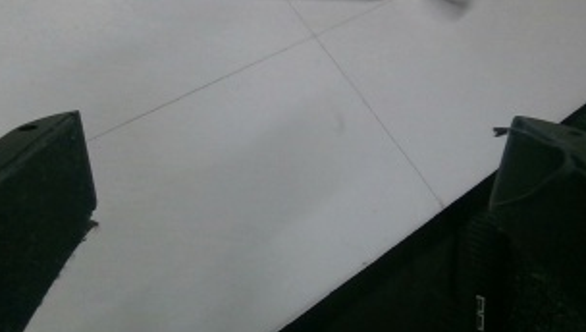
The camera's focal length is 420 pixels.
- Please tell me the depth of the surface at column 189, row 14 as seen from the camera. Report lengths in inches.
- 8.1 inches
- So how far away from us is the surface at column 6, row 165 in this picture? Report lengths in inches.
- 2.5 inches
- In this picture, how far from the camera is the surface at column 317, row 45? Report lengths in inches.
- 8.6 inches
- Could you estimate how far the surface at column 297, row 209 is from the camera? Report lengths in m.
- 0.182 meters
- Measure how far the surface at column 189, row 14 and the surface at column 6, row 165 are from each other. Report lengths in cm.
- 16.3 centimeters
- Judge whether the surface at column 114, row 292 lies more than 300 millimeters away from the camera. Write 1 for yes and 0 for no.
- 0
